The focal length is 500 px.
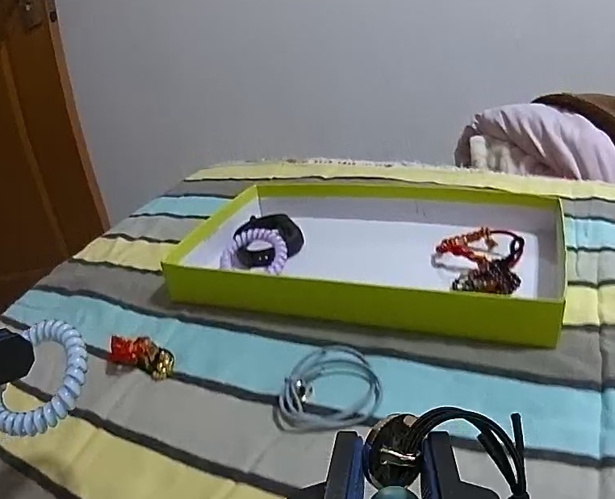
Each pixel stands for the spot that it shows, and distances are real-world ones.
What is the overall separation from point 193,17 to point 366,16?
1.558ft

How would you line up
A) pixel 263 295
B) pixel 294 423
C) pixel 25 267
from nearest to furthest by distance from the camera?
pixel 294 423 < pixel 263 295 < pixel 25 267

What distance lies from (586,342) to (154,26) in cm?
136.5

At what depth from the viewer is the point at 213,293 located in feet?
1.140

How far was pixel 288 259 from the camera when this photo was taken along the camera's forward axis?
396 millimetres

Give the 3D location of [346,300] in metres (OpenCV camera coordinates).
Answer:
(0.024, 0.031, 0.300)

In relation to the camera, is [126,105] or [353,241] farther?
[126,105]

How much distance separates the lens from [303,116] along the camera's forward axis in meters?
1.411

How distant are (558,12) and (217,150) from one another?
1112 mm

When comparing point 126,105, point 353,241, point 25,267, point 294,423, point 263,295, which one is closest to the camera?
point 294,423

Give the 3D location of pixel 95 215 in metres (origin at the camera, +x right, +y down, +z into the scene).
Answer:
(-0.519, -0.096, 1.139)

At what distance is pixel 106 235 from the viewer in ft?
1.703

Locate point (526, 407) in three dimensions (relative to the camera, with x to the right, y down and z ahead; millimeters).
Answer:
(110, 79, 224)

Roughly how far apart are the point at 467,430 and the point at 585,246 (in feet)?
0.697

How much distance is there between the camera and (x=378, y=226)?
425mm

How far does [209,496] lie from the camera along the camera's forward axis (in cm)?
21.3

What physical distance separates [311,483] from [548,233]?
0.914 feet

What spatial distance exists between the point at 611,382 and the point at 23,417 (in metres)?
0.281

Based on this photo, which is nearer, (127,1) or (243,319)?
(243,319)

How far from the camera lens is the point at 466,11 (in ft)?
4.183

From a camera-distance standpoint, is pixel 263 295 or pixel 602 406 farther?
pixel 263 295

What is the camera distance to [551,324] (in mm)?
251

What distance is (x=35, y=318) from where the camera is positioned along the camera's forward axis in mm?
393
